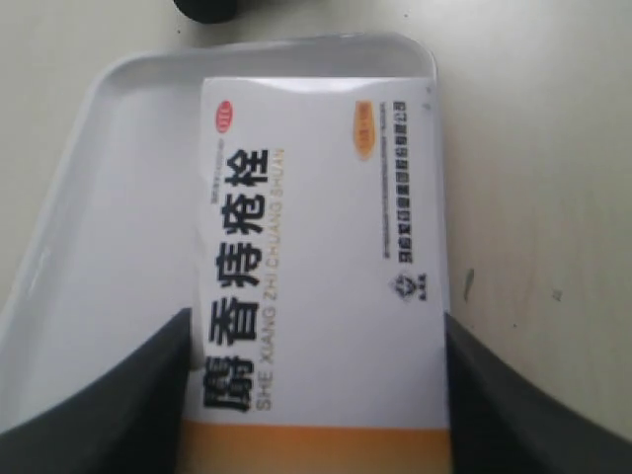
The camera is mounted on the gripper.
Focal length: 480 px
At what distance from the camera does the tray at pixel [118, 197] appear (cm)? Approx. 25.3 centimeters
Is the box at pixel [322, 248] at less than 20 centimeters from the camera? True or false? True
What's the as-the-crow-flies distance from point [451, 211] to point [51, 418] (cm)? Approx. 17.7 centimeters
